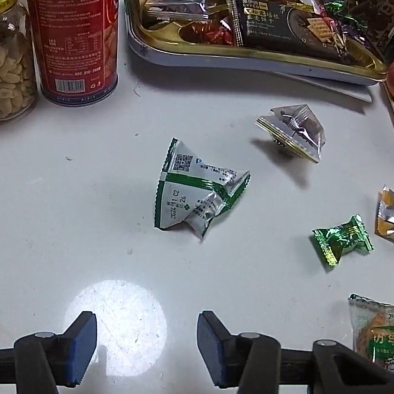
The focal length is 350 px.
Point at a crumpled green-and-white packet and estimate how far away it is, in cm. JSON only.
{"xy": [198, 193], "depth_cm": 23.7}
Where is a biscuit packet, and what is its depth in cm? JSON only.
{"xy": [378, 331], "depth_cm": 21.2}
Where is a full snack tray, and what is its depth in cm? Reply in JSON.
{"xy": [249, 54], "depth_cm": 28.4}
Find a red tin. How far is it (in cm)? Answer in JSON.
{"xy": [71, 17], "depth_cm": 21.6}
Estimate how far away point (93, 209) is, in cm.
26.0
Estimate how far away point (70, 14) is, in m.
0.214
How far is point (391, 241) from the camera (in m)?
0.271
